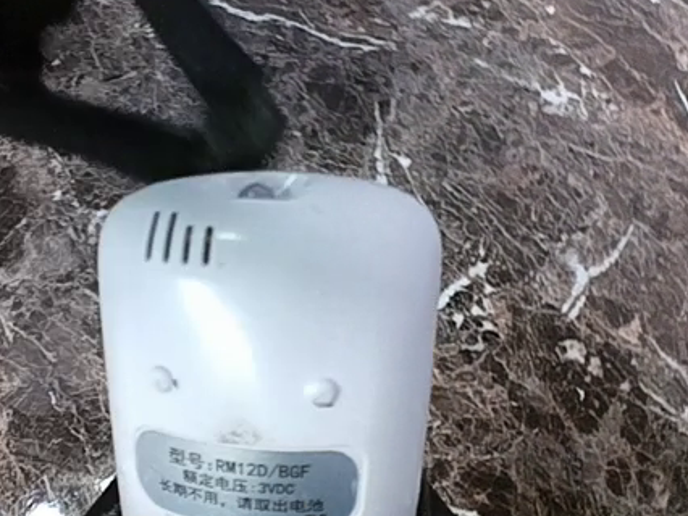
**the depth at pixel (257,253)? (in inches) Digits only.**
2.5

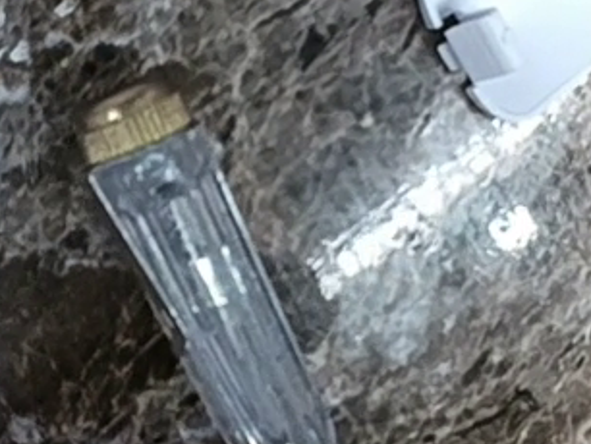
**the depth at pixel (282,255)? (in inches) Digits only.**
3.5

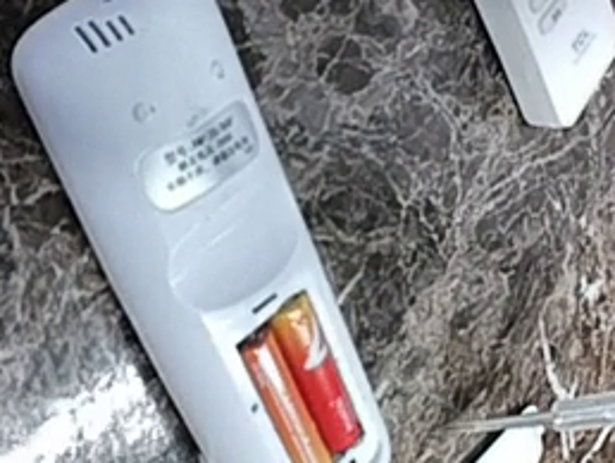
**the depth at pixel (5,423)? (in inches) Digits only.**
6.2

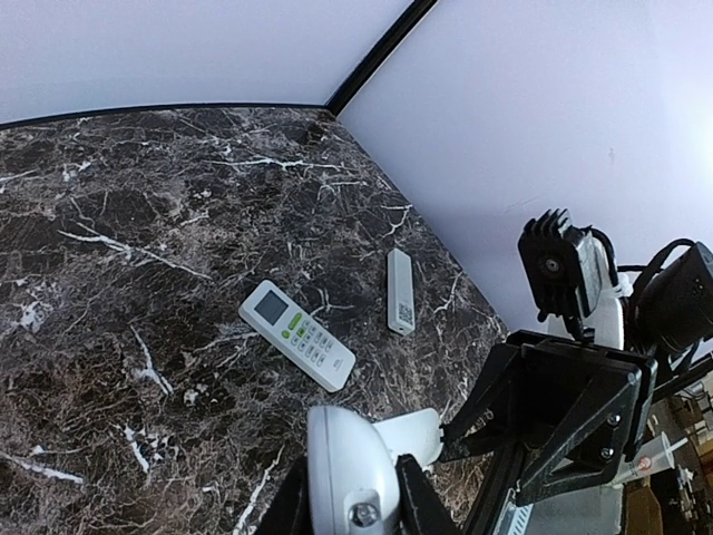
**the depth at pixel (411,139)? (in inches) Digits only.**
32.7

